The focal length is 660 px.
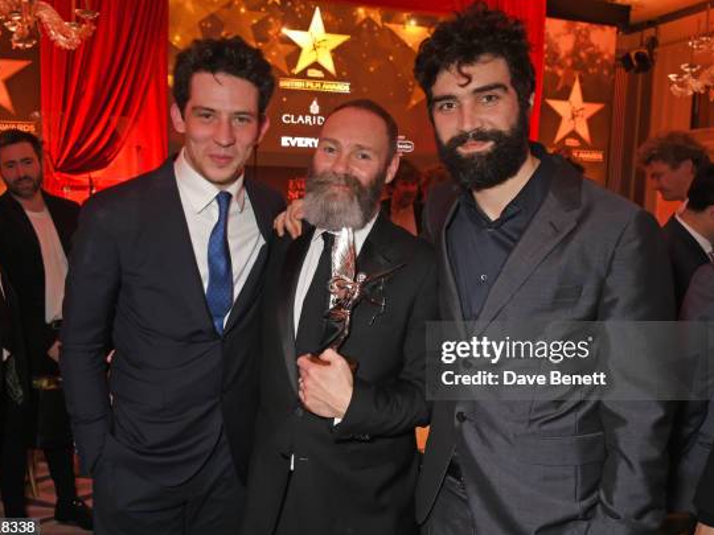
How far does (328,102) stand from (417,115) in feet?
4.75

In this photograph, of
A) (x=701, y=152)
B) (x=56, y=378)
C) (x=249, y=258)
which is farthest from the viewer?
(x=701, y=152)

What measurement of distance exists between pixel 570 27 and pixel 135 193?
10421mm

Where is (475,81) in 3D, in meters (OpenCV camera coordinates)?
(0.34, -0.54, 1.91)

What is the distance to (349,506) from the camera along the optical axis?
78.0 inches

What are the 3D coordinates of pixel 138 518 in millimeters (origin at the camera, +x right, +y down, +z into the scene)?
(-722, 829, 2164)

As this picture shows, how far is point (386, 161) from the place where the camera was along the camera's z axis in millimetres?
2344

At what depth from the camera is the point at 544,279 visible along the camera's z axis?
5.58ft

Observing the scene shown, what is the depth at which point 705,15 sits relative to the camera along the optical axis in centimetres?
1133

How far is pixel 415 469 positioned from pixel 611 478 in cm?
67

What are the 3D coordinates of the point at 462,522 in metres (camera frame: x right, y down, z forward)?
(0.30, 0.73, 1.88)

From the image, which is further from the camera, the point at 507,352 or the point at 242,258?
the point at 242,258

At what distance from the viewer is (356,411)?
6.10 ft

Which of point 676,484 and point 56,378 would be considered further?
point 56,378

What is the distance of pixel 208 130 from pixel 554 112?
32.4ft

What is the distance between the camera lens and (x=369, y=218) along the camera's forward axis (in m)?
2.17

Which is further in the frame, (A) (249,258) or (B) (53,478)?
(B) (53,478)

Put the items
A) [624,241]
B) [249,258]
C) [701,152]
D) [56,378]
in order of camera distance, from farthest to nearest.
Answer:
[701,152] > [56,378] > [249,258] > [624,241]

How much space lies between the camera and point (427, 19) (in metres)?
10.1

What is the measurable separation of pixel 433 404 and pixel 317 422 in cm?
35

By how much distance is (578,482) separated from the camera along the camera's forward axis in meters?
1.68

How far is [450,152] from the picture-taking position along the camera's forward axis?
75.2 inches

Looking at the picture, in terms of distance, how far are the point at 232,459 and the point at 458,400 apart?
85 centimetres
